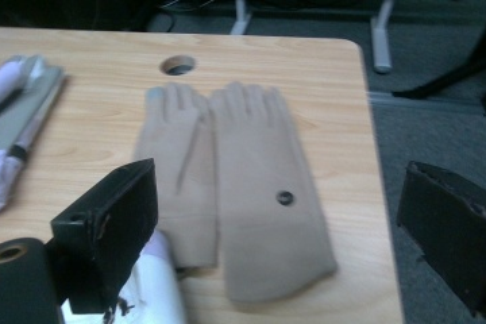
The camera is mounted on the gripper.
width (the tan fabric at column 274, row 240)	0.08 meters
